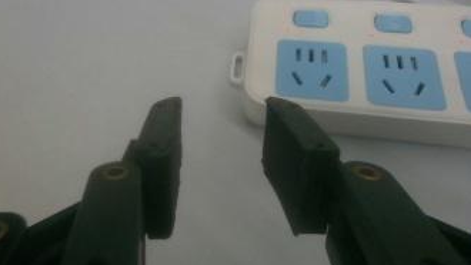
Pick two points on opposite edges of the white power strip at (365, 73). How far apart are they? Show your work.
Actual size ≈ 7.4 cm
Edge pixels: (363, 136), (369, 2)
Size in pixels = sqrt((369 - 363)^2 + (136 - 2)^2) = 134 px
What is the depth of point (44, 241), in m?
0.062
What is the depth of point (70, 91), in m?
0.194
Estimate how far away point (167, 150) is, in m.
0.074
